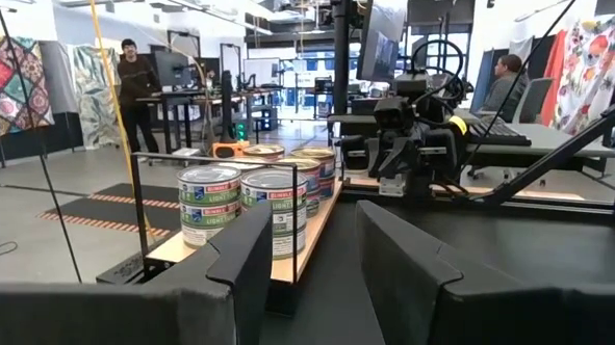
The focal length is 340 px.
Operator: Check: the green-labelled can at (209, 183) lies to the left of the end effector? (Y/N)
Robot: Y
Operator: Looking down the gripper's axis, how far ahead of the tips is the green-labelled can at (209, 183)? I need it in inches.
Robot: 11.5 inches.
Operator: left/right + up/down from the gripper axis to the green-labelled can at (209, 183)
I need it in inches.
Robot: 4.1 inches to the left, then 4.5 inches down.
